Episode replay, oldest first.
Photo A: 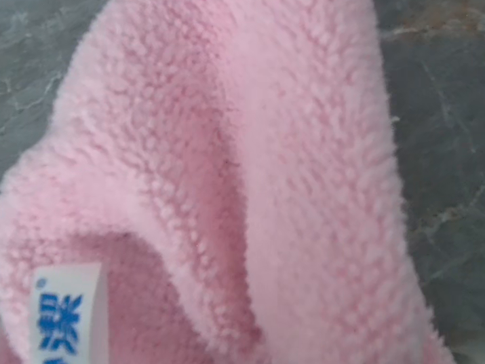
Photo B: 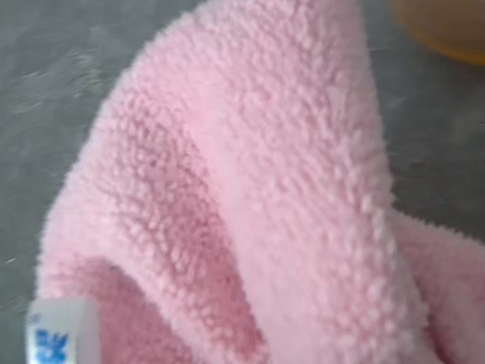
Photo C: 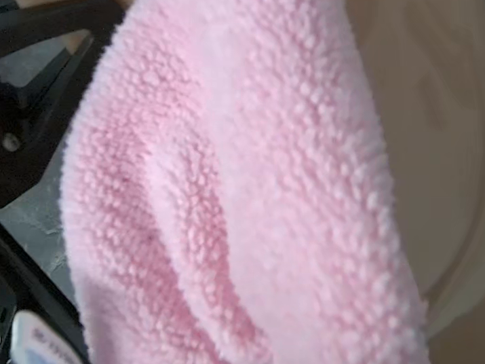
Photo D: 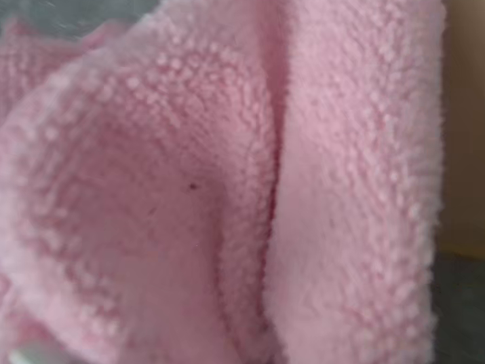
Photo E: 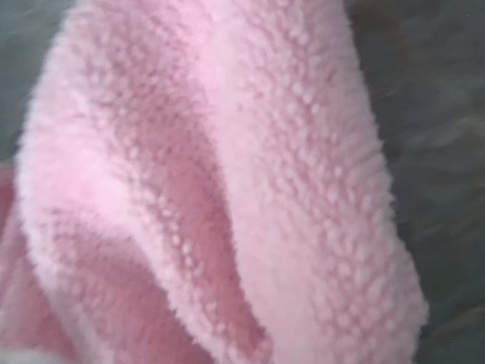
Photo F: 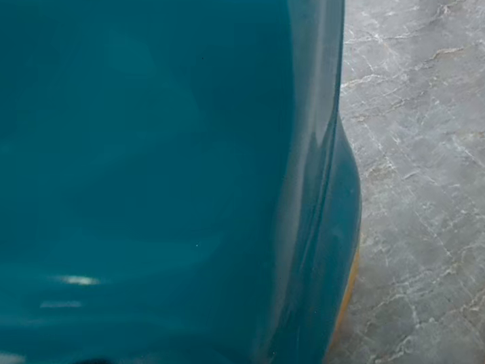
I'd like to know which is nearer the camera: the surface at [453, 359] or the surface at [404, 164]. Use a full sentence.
Checking the surface at [453, 359] against the surface at [404, 164], the one with less depth is the surface at [453, 359].
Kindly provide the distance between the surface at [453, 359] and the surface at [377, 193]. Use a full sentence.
The straight-line distance between the surface at [453, 359] and the surface at [377, 193] is 8.9 centimeters.
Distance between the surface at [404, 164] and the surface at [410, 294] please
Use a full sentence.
The estimated distance from the surface at [410, 294] to the surface at [404, 164] is 7.6 centimeters.
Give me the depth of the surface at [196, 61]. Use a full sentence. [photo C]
The surface at [196, 61] sits 8.0 centimeters from the camera.
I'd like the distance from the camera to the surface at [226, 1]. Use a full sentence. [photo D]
In camera coordinates, the surface at [226, 1] has a depth of 8.4 centimeters.
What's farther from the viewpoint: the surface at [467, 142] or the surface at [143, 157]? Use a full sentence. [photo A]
Looking at the surface at [467, 142] and the surface at [143, 157], the one further back is the surface at [467, 142].
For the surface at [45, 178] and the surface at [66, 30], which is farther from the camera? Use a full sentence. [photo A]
Of the surface at [45, 178] and the surface at [66, 30], the more distant from the viewpoint is the surface at [66, 30].
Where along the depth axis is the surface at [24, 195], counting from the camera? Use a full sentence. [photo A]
Relative to the camera, the surface at [24, 195] sits at a depth of 10.0 centimeters.
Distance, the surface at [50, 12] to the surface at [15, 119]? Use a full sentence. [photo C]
The distance separating the surface at [50, 12] and the surface at [15, 119] is roughly 4.6 centimeters.
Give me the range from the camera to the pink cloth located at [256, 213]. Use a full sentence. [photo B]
The camera is separated from the pink cloth located at [256, 213] by 7.4 centimeters.
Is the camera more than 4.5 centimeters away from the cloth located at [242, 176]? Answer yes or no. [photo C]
Yes.
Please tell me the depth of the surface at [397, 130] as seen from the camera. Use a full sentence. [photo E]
The depth of the surface at [397, 130] is 9.8 centimeters.
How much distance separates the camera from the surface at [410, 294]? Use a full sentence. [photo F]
The surface at [410, 294] appears at a camera distance of 22.2 centimeters.
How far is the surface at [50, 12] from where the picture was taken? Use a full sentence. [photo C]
The surface at [50, 12] is at a depth of 17.6 centimeters.
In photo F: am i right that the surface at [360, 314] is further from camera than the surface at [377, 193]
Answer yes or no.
No.
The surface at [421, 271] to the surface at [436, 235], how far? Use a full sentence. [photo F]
The real-world distance between the surface at [421, 271] and the surface at [436, 235] is approximately 2.2 centimeters.
